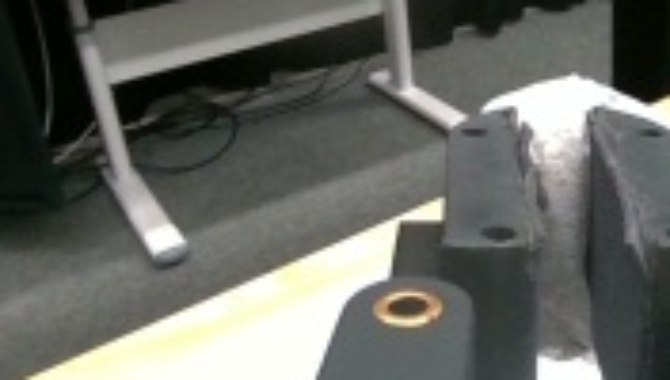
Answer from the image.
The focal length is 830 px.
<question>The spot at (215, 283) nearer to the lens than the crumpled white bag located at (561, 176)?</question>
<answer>No</answer>
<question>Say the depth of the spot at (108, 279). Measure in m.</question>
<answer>1.699</answer>
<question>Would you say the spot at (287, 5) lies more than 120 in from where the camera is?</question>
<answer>No</answer>
